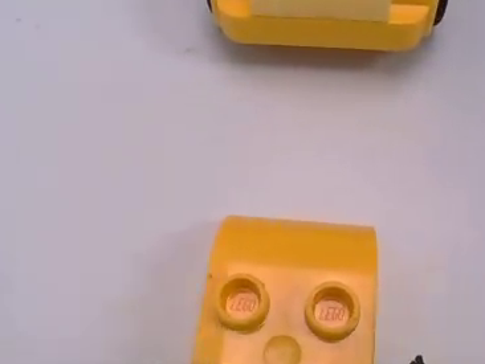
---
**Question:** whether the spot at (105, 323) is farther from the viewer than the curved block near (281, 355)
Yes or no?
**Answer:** yes

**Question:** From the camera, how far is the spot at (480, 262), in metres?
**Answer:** 0.112 m

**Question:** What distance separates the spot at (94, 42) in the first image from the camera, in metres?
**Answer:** 0.155 m

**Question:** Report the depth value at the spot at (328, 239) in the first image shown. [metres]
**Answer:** 0.097 m

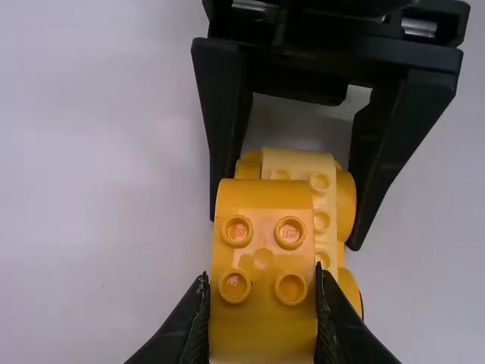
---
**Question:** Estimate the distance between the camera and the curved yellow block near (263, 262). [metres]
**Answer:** 0.091 m

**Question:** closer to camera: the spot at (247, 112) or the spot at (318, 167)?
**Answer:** the spot at (318, 167)

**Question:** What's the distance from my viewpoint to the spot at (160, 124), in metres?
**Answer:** 0.176 m

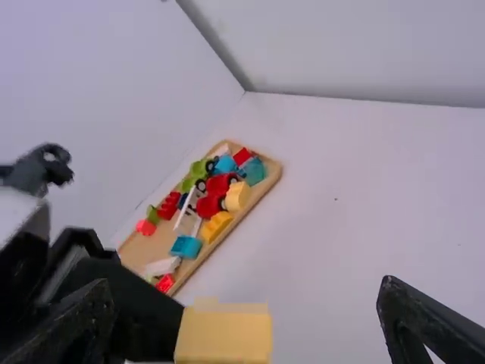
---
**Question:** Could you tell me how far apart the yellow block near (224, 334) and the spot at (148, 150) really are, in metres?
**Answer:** 0.728 m

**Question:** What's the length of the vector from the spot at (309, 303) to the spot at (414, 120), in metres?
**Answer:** 0.277 m

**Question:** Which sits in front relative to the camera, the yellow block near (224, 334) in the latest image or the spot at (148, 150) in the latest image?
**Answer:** the yellow block near (224, 334) in the latest image

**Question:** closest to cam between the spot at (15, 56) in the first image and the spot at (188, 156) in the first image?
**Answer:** the spot at (188, 156) in the first image

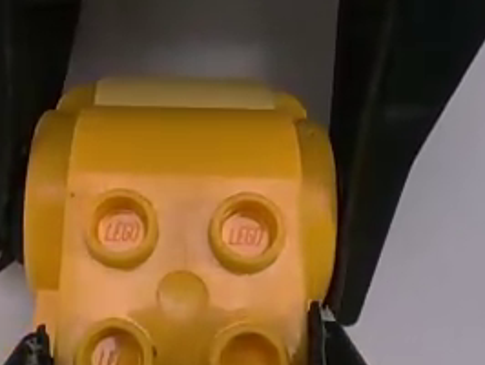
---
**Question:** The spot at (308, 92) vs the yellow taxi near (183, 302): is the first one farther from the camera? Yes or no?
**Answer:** yes

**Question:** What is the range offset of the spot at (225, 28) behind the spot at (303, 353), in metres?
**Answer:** 0.077 m

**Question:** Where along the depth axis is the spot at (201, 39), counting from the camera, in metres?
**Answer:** 0.169 m

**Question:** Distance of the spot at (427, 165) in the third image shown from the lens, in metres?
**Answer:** 0.341 m

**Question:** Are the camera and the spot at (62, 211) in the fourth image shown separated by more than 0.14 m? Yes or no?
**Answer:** no

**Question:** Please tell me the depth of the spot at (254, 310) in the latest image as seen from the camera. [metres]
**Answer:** 0.094 m

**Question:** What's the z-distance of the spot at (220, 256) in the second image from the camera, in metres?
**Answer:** 0.092 m

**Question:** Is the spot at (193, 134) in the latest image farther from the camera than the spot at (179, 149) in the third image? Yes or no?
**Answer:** no

